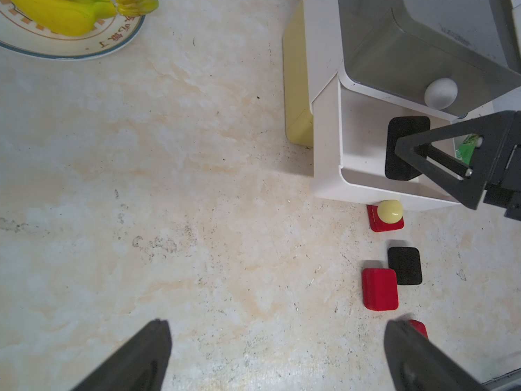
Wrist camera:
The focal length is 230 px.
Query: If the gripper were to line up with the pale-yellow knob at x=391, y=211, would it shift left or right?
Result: Right
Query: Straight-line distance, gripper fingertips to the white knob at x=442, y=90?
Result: 10.5 inches
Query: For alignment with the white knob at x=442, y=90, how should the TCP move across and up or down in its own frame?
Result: 6.8 inches right, then 2.8 inches up
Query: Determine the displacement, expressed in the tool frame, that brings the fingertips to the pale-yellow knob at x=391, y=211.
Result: 5.7 inches right, then 2.2 inches down, then 7.1 inches forward
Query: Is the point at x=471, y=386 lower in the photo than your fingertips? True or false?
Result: True
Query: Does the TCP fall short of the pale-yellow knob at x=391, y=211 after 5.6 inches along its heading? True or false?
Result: True
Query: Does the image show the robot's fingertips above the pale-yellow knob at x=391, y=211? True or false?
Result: False
